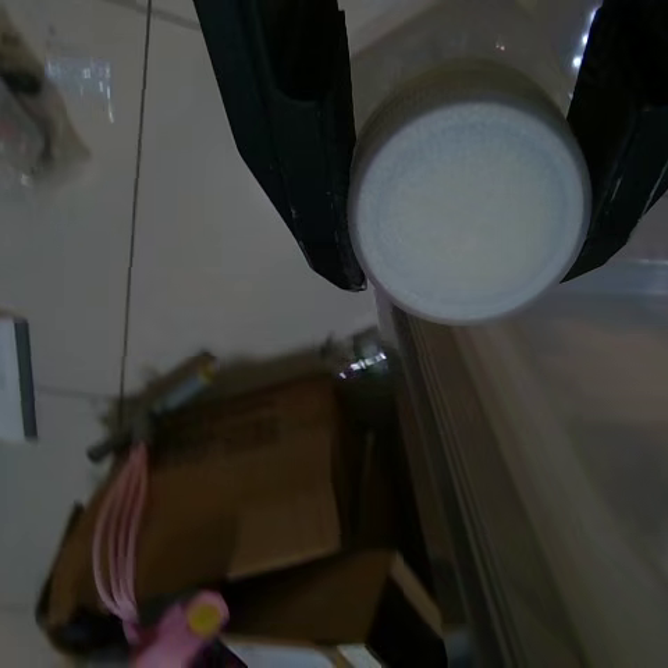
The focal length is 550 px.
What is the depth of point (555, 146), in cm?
7.2
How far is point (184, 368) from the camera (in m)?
0.926
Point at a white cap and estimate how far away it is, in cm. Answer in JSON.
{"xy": [469, 202], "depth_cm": 7.7}
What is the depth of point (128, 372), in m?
0.918
